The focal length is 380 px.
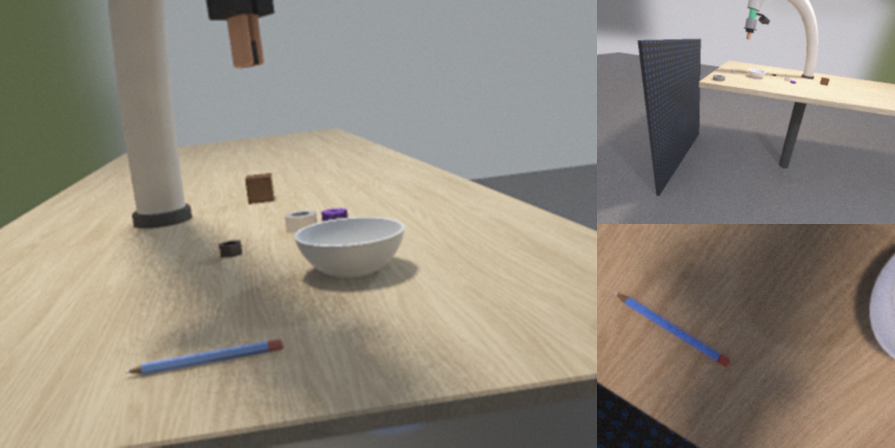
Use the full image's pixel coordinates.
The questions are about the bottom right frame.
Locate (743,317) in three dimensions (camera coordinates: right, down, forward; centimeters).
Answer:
(-0.2, -1.6, 32.6)

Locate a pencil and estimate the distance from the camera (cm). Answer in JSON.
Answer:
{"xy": [673, 330], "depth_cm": 32.9}

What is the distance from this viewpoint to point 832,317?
0.32 m

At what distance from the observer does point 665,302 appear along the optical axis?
32.9 centimetres

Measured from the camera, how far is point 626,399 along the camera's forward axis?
1.219ft

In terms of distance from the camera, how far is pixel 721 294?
0.32 meters

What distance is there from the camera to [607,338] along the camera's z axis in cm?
34.8

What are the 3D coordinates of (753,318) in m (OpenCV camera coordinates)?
(0.007, -0.015, 0.325)

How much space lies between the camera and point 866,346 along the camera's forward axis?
1.062 ft

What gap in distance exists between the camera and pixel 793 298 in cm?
31.4

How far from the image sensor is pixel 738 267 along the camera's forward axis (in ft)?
1.01
